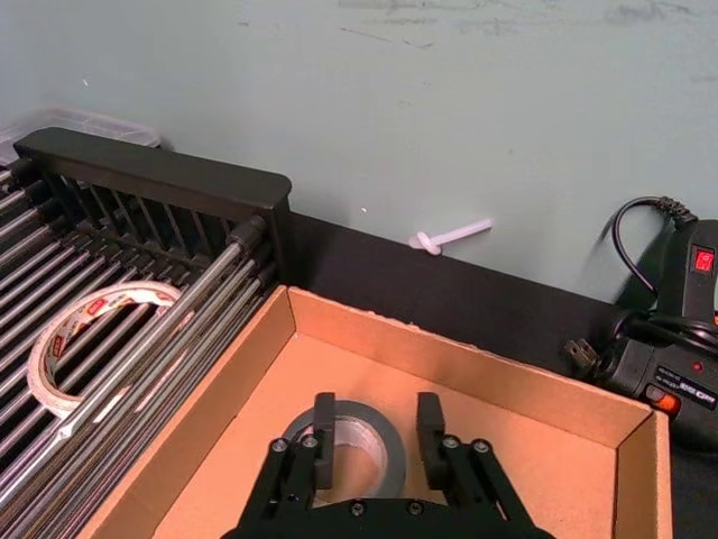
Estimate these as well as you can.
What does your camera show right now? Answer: I see my black gripper over an open cardboard box with a roll of gray tape in it, next to a rack of metal rods with another roll of tape on top.
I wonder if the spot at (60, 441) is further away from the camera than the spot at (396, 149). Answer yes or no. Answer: No.
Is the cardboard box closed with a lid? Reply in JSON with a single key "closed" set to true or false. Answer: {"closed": false}
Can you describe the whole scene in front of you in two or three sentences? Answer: An open cardboard box holds a roll of gray tape, with my black gripper fingers in front of it. To the left, a roll of whitish tape lies on a rack of shiny metal rods, with part of a clear plastic container behind the rack. On the right are black electrical devices with cables and red switches, and a small pale stick-like object with a knobbed end lies near the middle against a pale gray-green surface.
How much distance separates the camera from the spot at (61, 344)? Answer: 10.3 inches.
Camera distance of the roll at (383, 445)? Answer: 7.9 inches.
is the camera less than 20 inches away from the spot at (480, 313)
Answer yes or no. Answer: Yes.
